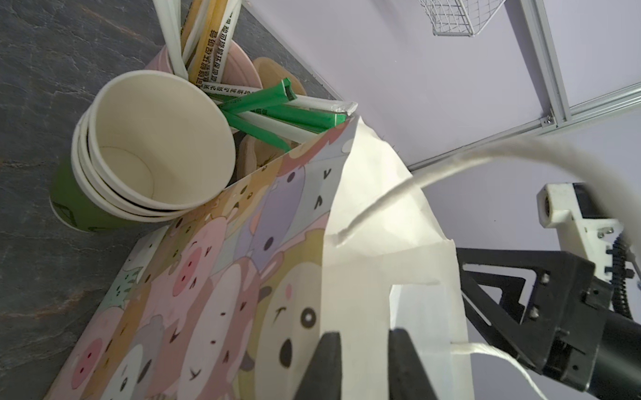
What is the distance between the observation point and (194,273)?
0.18 m

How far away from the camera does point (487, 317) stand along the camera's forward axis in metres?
0.18

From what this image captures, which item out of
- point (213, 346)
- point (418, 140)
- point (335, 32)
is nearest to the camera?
point (213, 346)

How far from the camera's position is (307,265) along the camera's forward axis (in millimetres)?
114

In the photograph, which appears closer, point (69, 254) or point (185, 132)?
point (185, 132)

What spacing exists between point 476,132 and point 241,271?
30.18 inches

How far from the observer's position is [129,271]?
0.931 ft

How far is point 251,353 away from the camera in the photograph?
0.11 metres

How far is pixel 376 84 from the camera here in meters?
0.66

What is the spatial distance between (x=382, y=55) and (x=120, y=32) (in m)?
0.43

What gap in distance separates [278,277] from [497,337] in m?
0.13

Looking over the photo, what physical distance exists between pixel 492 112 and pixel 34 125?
0.77 m

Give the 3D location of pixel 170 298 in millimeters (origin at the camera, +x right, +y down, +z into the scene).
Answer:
(-82, 50, 192)

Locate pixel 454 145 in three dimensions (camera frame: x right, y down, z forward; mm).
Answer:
(363, -139, 802)

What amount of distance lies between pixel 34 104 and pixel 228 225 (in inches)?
9.07

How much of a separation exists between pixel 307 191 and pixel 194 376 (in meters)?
0.08

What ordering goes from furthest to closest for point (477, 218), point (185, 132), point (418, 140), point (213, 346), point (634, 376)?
point (418, 140) > point (477, 218) > point (185, 132) > point (634, 376) > point (213, 346)

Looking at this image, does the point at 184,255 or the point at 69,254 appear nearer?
the point at 184,255

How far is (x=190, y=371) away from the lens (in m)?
0.14

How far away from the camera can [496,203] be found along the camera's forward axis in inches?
28.13

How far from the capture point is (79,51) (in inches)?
12.66

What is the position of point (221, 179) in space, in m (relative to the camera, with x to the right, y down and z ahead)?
(-0.069, -0.015, 0.235)

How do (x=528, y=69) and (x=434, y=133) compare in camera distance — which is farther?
(x=434, y=133)
